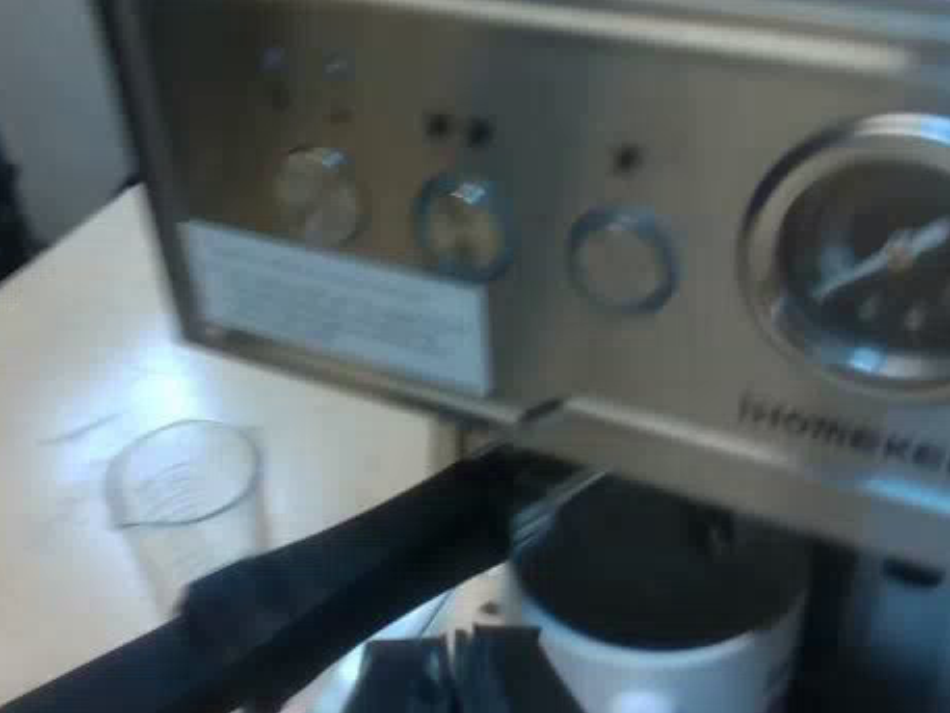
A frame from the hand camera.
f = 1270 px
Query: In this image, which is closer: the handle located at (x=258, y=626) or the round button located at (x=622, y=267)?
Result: round button
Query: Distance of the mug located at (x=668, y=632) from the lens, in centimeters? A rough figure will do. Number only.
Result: 31
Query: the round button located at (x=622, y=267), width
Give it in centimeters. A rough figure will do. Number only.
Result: 2
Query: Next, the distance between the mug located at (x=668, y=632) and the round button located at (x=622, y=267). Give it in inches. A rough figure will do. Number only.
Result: 5
